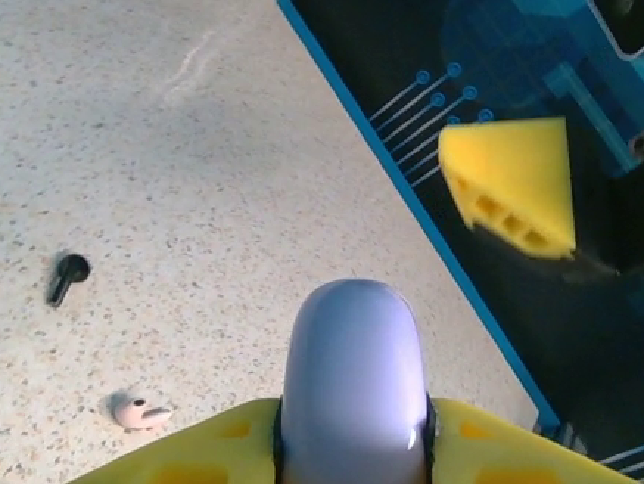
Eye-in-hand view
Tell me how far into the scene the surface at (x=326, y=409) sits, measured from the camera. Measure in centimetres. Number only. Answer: 7.2
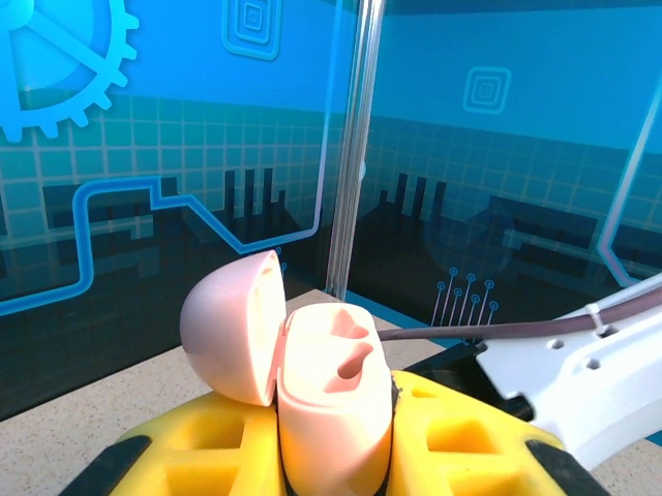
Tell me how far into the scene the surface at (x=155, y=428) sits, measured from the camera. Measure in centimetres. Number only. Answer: 6.5
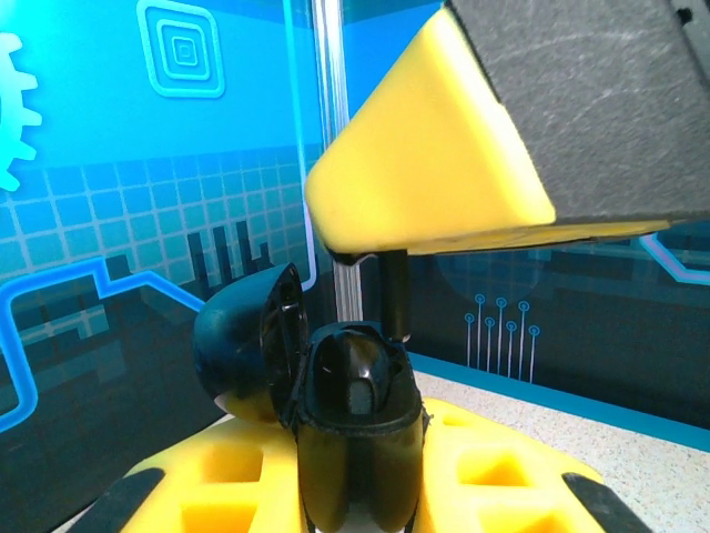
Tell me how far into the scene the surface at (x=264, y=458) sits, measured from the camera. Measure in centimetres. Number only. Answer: 6.9
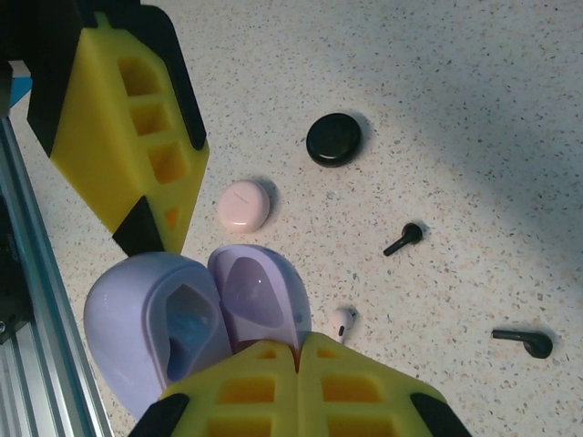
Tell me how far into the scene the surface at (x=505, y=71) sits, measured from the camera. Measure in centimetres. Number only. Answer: 28.5
